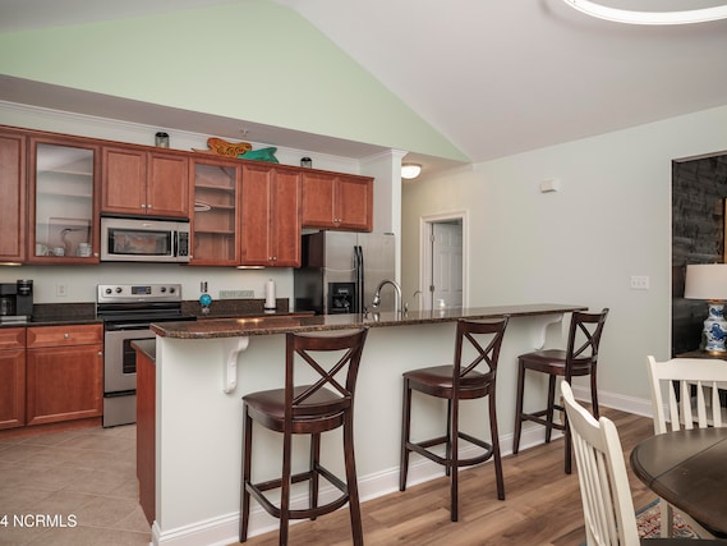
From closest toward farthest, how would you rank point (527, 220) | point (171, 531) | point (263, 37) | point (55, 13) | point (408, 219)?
1. point (171, 531)
2. point (55, 13)
3. point (263, 37)
4. point (527, 220)
5. point (408, 219)

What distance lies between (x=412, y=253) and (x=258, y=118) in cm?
330

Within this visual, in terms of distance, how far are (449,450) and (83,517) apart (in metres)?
2.02

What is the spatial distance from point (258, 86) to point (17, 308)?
274cm

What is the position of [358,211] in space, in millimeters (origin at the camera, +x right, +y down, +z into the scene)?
(-56, -701, 5466)

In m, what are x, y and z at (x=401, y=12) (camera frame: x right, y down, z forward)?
(0.32, -2.17, 3.98)

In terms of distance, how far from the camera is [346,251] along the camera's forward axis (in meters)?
4.94

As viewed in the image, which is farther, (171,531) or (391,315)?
(391,315)

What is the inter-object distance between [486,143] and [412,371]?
349cm

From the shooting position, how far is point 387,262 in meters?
5.21

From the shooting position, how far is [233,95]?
4.17 meters

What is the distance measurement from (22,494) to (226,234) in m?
2.60

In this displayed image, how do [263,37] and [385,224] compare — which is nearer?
[263,37]

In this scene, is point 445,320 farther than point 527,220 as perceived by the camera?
No

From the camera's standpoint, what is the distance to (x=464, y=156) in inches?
228

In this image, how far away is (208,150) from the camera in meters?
4.79

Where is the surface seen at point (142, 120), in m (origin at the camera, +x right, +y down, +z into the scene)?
(-1.98, -1.36, 4.32)

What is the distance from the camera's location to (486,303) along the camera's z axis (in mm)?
5794

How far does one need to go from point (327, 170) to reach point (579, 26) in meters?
2.85

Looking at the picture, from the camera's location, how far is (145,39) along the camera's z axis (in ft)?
12.4

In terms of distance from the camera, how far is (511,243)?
5.53m

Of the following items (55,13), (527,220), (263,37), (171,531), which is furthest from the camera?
(527,220)

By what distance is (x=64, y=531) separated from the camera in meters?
2.39
